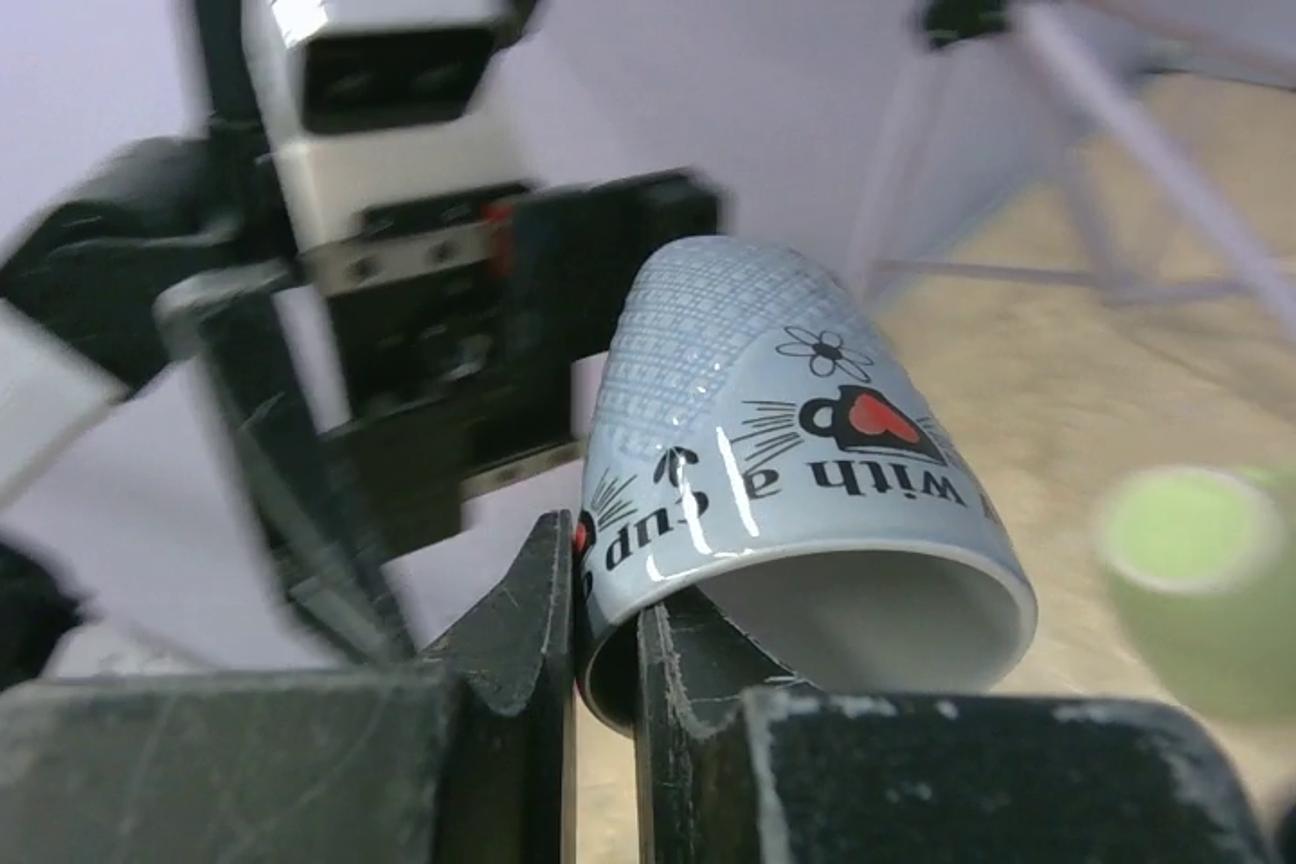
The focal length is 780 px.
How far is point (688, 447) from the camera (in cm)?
11.5
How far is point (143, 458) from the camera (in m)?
0.655
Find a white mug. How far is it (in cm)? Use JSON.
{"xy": [783, 494], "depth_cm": 10.3}
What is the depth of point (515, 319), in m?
0.208
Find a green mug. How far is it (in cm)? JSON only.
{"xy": [1219, 540], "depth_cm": 28.6}
